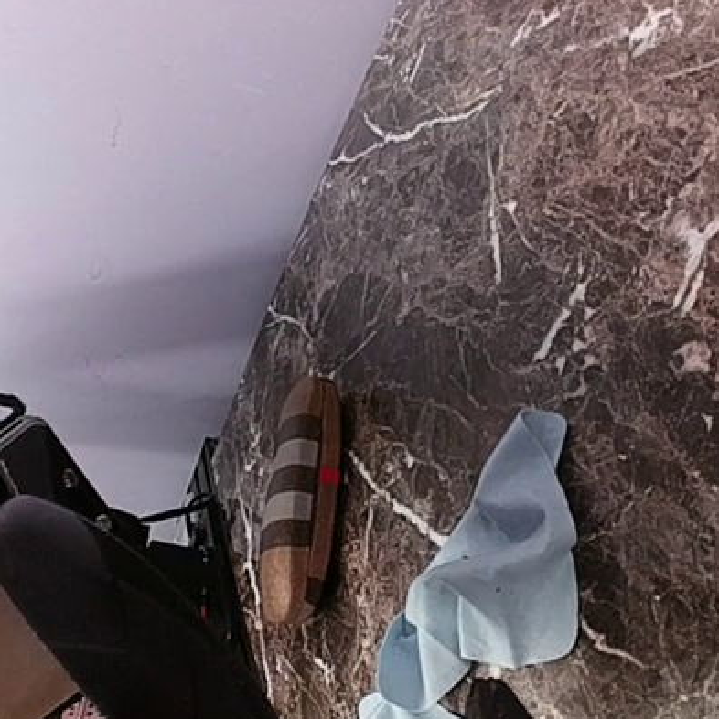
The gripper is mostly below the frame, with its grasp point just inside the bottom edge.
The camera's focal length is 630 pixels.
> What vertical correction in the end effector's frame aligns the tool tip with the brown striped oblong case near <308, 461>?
down: 4.4 inches
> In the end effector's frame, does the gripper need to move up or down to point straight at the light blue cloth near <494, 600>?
down
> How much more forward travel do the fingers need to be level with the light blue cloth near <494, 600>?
3.8 inches
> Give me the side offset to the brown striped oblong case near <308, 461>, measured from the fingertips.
left: 1.3 inches
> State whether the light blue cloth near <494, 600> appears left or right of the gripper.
right
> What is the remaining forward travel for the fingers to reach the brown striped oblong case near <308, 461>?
10.1 inches
